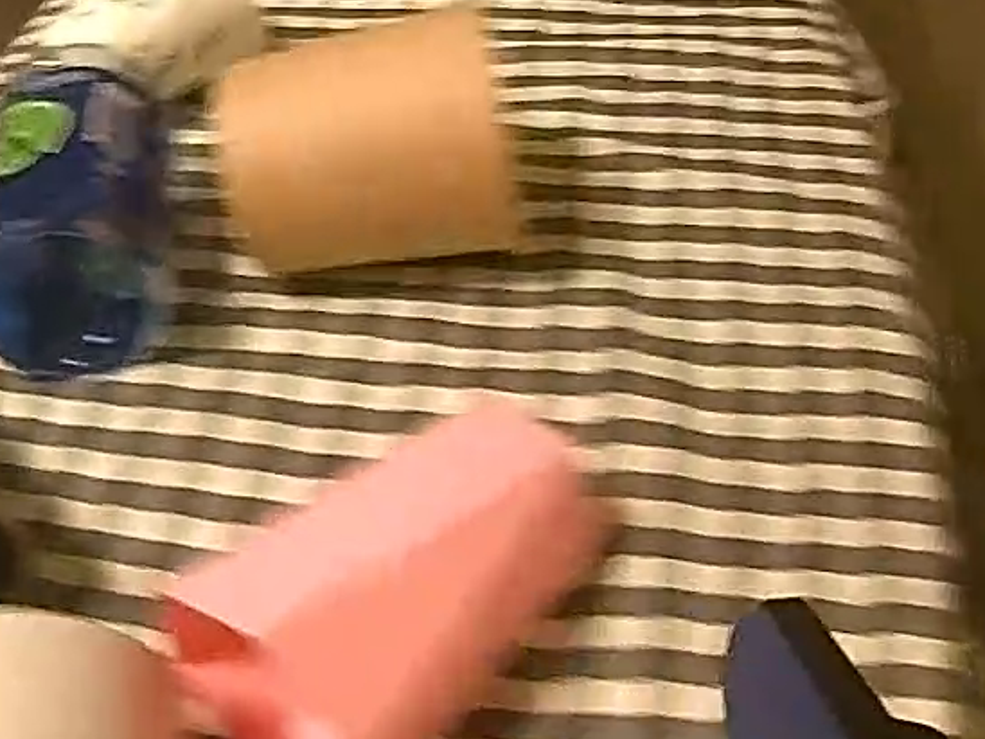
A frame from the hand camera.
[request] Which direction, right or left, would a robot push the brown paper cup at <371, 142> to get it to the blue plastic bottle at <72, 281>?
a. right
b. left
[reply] b. left
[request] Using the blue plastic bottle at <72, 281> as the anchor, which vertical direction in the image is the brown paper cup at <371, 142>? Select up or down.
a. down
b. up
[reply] b. up
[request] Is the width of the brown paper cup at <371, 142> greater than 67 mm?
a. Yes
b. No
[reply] a. Yes
